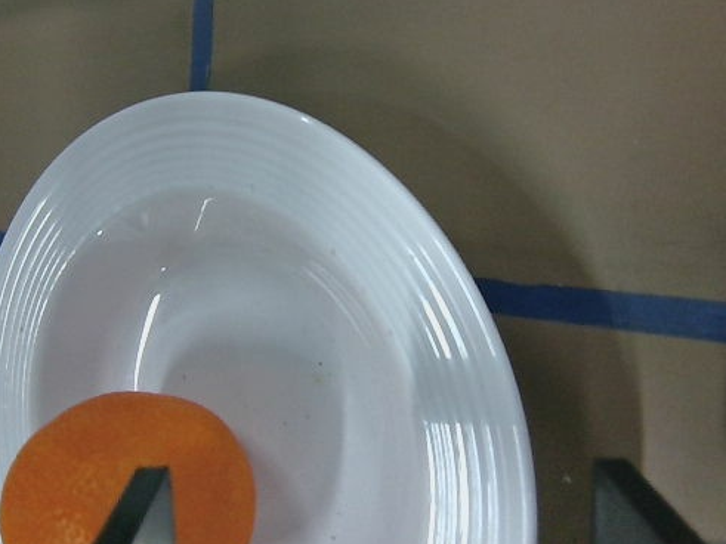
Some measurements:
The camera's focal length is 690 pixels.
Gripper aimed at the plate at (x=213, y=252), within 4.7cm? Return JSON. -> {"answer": false}
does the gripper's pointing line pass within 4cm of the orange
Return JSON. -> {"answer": false}
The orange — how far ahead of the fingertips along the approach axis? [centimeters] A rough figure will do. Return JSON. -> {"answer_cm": 3}
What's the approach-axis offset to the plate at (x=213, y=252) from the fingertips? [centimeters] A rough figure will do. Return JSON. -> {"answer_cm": 8}
